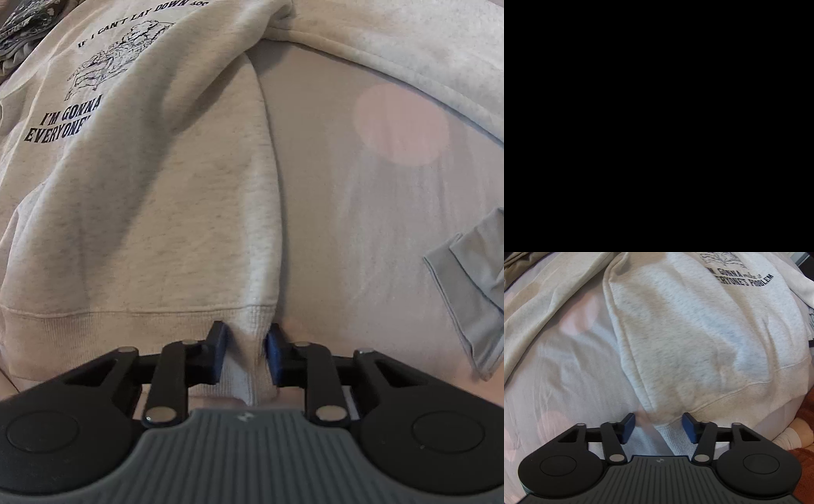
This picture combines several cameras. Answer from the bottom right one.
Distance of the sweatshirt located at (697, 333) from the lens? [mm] About 158 mm.
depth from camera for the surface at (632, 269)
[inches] About 7.0 in.
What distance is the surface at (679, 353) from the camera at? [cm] About 15.0 cm.
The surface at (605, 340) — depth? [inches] About 6.1 in.
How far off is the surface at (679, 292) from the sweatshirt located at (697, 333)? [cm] About 6.6 cm.
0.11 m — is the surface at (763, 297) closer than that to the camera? No.
